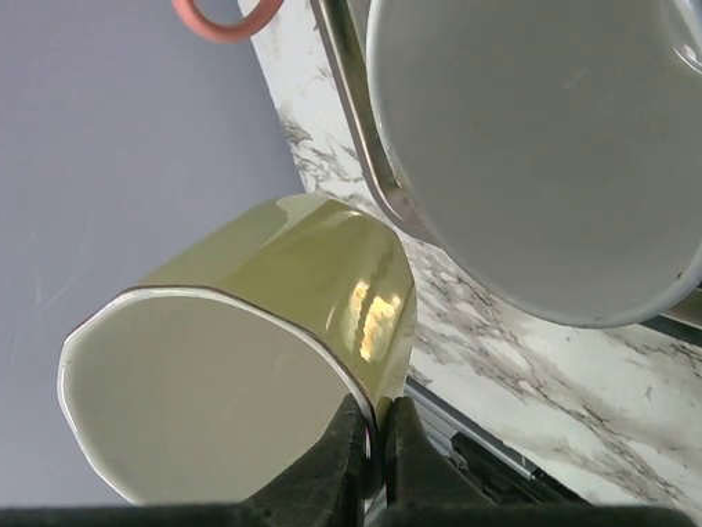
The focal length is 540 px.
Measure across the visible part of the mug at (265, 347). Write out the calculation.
Actual size ≈ 9.6 cm
Edges: (59, 399), (414, 311)
Size in pixels = √((414 - 59)² + (399 - 311)²) = 366 px
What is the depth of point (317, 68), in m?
0.331
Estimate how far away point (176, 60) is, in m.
0.392
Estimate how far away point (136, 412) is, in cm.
15.1
